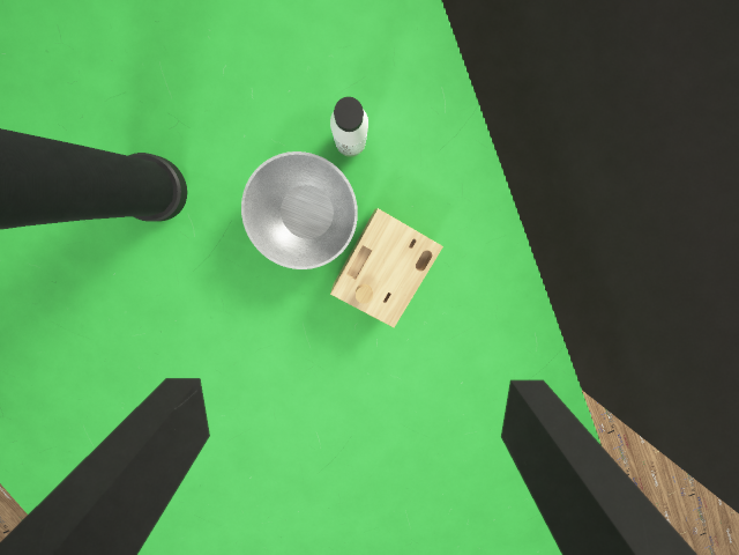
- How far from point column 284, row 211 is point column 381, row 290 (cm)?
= 17.9
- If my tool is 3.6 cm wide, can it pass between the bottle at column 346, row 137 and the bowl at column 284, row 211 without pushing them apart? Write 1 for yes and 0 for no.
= 0
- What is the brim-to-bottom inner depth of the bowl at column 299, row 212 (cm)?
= 6.1
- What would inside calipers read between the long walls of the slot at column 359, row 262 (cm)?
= 1.4
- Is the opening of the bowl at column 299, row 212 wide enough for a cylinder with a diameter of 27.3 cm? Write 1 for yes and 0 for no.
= 0
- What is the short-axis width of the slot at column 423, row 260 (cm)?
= 1.4
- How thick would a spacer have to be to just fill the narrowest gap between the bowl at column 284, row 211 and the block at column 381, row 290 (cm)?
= 1.1
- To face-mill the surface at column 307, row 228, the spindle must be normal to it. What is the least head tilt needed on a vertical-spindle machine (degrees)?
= 0
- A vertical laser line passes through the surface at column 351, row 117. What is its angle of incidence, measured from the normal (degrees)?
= 0
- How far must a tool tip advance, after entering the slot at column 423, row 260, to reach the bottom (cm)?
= 1.8
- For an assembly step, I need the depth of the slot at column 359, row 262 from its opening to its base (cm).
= 1.0
